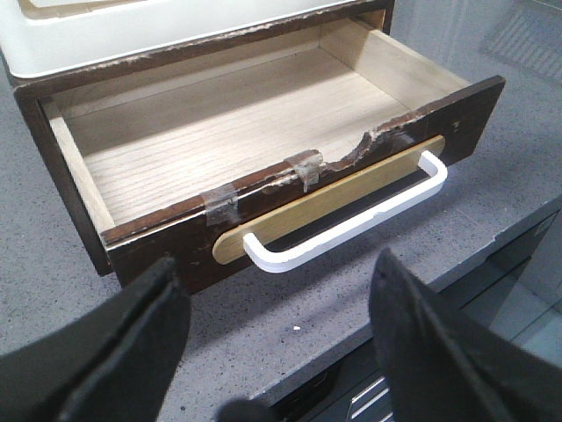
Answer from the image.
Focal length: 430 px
[request] what depth is the point at (257, 388) at
(Unit: metres) Digits only.
[reply] 0.351
[request] Which has more distance from the camera: the point at (413, 322) or the point at (278, 205)?
[reply] point at (278, 205)
[request] I'm wondering how far the point at (334, 334) is from the point at (243, 190). (Unit: metres) Digits only.
[reply] 0.198
[request] Determine whether the point at (213, 32) is positioned at a distance of less than 0.8 m from the camera. True or false?
[reply] true
[request] How far from the camera would you say the point at (243, 190) is in metres? Digits only.
[reply] 0.248
[request] Checking: how far is the point at (334, 334) from my camera right now in metres? Digits only.
[reply] 0.383
[request] Tell me the distance between the camera and the point at (349, 280). (Unit: metres) Digits only.
[reply] 0.421
